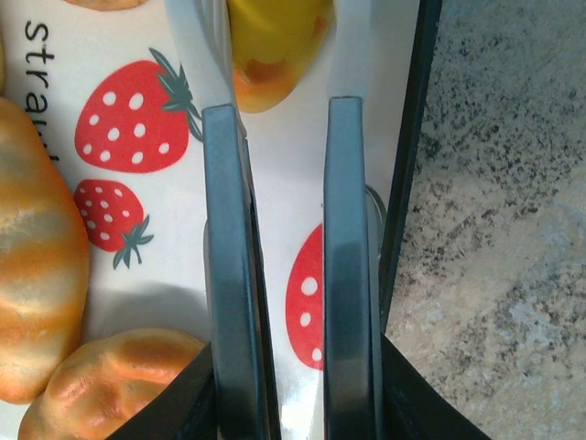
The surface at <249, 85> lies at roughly 11.8 cm from the camera.
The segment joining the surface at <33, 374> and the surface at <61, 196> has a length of 7.6 cm.
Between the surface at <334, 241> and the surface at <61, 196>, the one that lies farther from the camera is the surface at <61, 196>.
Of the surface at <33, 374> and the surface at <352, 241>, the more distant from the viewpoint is the surface at <33, 374>.
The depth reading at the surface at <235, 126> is 7.5 cm.
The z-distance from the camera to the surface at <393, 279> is 13.3 cm.
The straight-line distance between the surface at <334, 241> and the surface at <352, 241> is 0.3 cm.
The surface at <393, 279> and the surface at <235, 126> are 8.6 cm apart.
